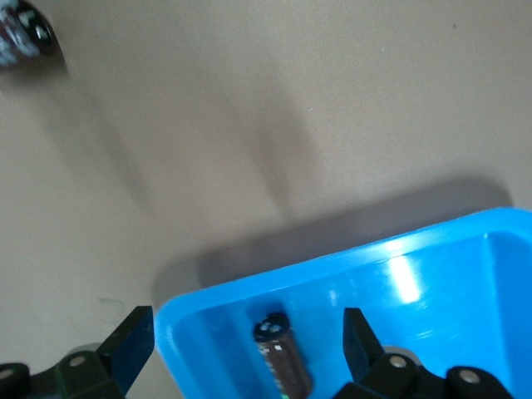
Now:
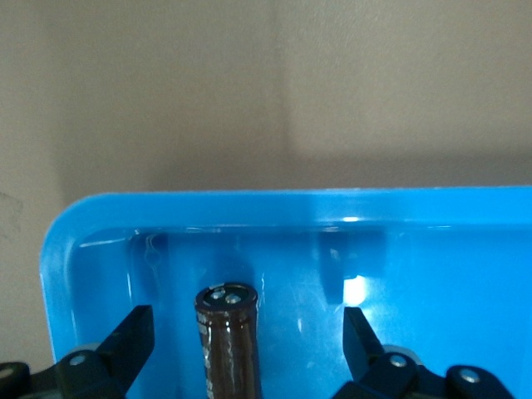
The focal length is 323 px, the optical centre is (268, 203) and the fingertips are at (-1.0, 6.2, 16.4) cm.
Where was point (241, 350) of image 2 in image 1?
[290, 357]
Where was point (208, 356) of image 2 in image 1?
[270, 366]
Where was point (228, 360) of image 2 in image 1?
[283, 365]
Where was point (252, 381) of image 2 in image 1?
[302, 372]
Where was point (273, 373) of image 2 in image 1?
[317, 358]
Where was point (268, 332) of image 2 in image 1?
[305, 335]
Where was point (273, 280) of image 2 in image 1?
[300, 304]
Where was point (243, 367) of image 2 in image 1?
[294, 367]
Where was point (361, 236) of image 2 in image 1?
[360, 270]
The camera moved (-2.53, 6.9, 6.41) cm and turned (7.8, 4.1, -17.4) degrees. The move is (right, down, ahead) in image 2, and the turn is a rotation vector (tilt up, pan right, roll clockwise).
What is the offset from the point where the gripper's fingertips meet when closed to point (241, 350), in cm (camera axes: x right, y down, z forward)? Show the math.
Match in image 1: (290, 357)
Lens distortion: small
Corrected for the turn = (290, 357) rotated by (-7.8, -4.1, 17.4) degrees = (210, 411)
Parallax in y = 411 − 350 = 61 px
Pixels from centre = 411 − 203 = 208 px
Depth = (focal length × move down − pixels from centre × move ahead) ÷ parallax = (323 × 6.9 − 208 × 6.41) ÷ 61 = (2228.7 − 1333.28) ÷ 61 = 895.42 ÷ 61 = 14.7 cm
Right of the camera = (x − centre x) × depth ÷ focal length = (241 − 268) × 14.7 ÷ 323 = -1.2 cm
Down from the camera = (y − centre y) × depth ÷ focal length = (350 − 203) × 14.7 ÷ 323 = 6.7 cm
From the fingertips = (right, down, depth) − fingertips = (-1.2, 6.7, 14.7) − (-1.0, 6.2, 16.4) = (-0.2, 0.5, -1.7) cm
Between the fingers? yes
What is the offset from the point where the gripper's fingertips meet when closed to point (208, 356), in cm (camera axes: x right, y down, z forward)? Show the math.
Match in image 1: (270, 366)
Lens distortion: small
Corrected for the turn = (270, 366) rotated by (-7.8, -4.1, 17.4) degrees = (186, 415)
Parallax in y = 415 − 356 = 59 px
Pixels from centre = 415 − 203 = 212 px
Depth = (focal length × move down − pixels from centre × move ahead) ÷ parallax = (323 × 6.9 − 212 × 6.41) ÷ 59 = (2228.7 − 1358.92) ÷ 59 = 869.78 ÷ 59 = 14.7 cm
Right of the camera = (x − centre x) × depth ÷ focal length = (208 − 268) × 14.7 ÷ 323 = -2.7 cm
Down from the camera = (y − centre y) × depth ÷ focal length = (356 − 203) × 14.7 ÷ 323 = 7.0 cm
From the fingertips = (right, down, depth) − fingertips = (-2.7, 7.0, 14.7) − (-1.0, 6.2, 16.4) = (-1.7, 0.8, -1.7) cm
Between the fingers? yes
